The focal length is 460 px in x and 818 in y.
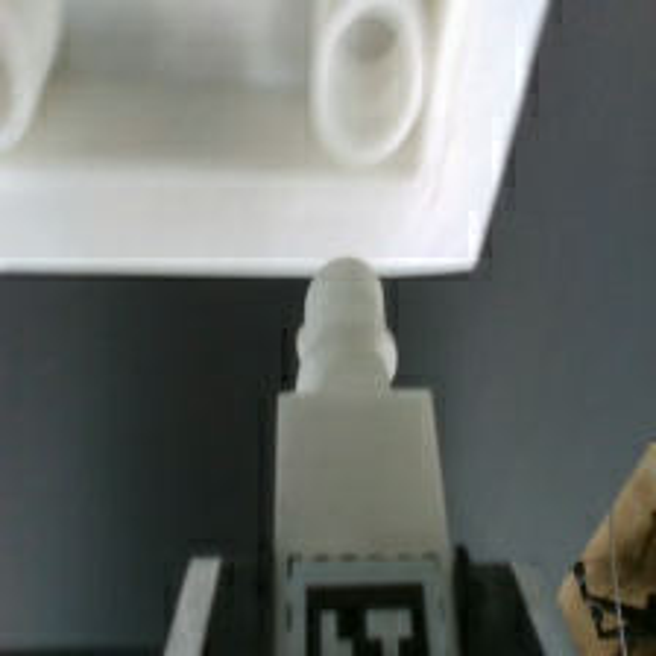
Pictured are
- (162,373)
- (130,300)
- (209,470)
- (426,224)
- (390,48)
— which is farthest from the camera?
(209,470)

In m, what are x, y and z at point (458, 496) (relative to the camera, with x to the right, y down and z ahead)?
(0.089, 0.069, 0.327)

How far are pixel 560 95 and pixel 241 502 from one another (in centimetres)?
23.5

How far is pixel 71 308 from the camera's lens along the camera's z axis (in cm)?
22.9

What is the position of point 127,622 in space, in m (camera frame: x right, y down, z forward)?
(-0.176, 0.144, 0.398)

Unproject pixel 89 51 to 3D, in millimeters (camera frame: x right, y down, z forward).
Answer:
(-82, -51, 156)

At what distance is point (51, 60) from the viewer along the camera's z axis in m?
0.151

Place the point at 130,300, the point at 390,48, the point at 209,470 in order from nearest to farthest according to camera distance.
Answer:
the point at 390,48 → the point at 130,300 → the point at 209,470

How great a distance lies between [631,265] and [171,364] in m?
0.238

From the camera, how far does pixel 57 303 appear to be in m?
0.227

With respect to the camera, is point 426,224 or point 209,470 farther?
point 209,470

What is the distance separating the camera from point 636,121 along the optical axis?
19.2cm

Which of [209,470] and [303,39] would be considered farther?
[209,470]

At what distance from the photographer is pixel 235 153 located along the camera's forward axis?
6.25 inches

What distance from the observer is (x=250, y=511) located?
0.322 metres

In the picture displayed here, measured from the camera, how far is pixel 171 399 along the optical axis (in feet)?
0.868

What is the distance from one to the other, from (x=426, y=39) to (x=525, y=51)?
31 mm

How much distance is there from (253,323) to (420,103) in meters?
0.119

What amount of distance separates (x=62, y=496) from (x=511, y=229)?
287 millimetres

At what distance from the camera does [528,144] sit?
195 millimetres

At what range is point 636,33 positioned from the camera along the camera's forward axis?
17.5 cm

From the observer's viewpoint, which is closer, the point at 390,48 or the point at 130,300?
the point at 390,48

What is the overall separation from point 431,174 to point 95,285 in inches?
6.34
